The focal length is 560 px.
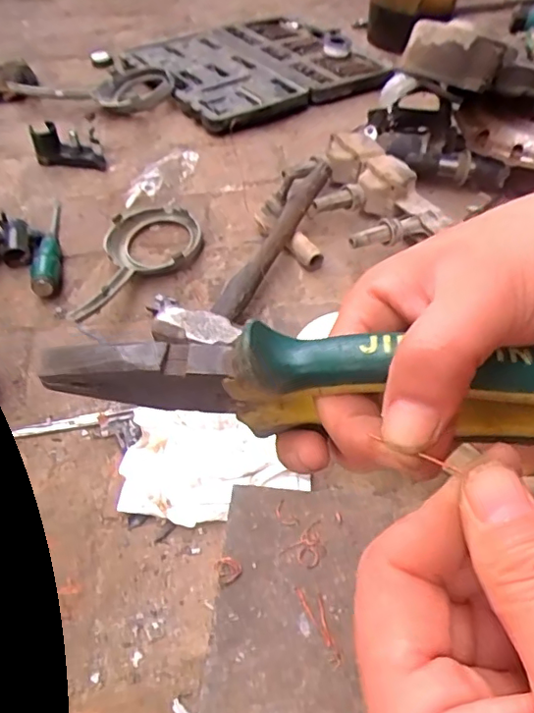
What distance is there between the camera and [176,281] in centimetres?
64.2

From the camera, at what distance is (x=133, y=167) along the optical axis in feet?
2.546

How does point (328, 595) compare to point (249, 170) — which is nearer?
point (328, 595)

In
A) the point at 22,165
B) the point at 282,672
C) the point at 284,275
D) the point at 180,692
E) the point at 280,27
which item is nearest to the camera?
the point at 282,672

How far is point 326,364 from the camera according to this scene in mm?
176

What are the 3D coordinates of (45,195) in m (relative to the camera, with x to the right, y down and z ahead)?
(-0.287, -0.208, 0.724)

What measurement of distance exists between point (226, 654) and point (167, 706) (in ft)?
0.241

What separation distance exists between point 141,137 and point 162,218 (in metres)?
0.202

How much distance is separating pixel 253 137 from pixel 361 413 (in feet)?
2.508

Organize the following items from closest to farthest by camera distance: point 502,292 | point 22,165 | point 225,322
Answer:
point 502,292
point 225,322
point 22,165

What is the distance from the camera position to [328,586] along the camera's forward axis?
36.7cm

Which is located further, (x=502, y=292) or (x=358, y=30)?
(x=358, y=30)

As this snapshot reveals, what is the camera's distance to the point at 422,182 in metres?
0.764

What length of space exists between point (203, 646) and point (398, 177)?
560mm

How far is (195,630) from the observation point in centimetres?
40.3

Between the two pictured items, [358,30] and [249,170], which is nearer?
[249,170]

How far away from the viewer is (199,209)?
72.1 cm

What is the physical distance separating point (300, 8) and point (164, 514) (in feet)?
3.919

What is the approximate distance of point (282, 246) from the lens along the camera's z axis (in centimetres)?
63.7

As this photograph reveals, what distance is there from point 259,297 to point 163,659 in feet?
1.219

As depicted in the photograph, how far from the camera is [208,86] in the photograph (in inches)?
35.25

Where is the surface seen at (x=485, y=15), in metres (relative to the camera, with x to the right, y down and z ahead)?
(0.481, -0.752, 1.231)

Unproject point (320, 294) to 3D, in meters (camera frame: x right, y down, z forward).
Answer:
(0.062, -0.072, 0.644)
